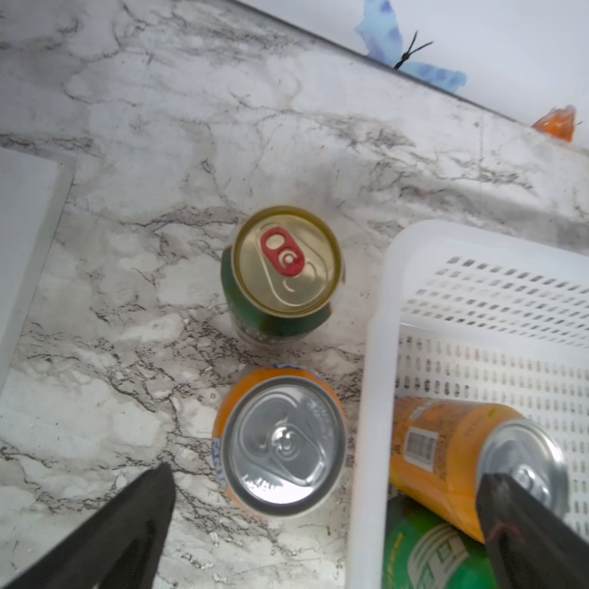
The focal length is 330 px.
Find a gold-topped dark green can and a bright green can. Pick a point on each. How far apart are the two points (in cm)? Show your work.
Gold-topped dark green can: at (282, 258), depth ≈ 15.8 cm
Bright green can: at (433, 557), depth ≈ 17.4 cm
Offset across the image ≈ 16.5 cm
Depth offset = 17.4 − 15.8 = 1.6 cm
Straight-line distance = √(offset across the image² + depth offset²) = √(16.5² + 1.6²) = 16.6 cm
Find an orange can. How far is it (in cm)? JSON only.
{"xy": [455, 440], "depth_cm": 16.8}
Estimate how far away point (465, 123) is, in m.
0.358
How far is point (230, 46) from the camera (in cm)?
30.7
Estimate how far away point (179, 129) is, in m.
0.279
